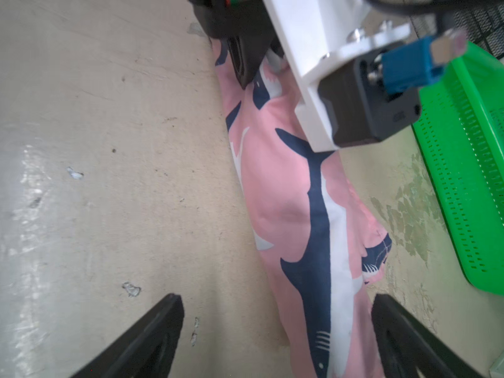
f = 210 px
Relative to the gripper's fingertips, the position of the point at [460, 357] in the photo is lower.
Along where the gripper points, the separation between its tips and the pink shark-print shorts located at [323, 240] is 4.5 cm.
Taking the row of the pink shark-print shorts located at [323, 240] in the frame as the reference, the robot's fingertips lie below it.
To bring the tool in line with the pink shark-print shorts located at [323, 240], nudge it right.
